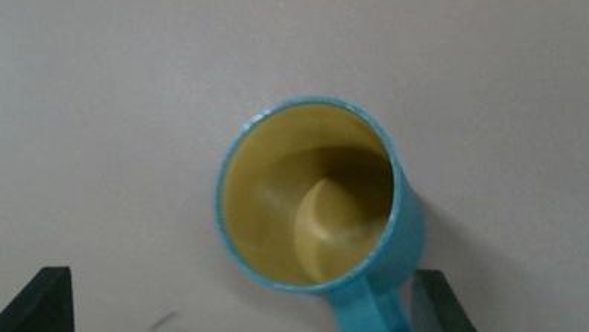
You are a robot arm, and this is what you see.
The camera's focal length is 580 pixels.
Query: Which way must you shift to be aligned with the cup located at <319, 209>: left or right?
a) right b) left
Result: a)
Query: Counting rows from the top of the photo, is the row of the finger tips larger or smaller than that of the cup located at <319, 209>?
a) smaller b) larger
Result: b)
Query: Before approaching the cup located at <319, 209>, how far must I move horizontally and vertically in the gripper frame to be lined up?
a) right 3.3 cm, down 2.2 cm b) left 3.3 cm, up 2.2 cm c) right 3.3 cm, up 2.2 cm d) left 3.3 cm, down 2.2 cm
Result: a)
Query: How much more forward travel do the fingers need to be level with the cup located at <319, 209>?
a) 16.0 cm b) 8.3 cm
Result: a)
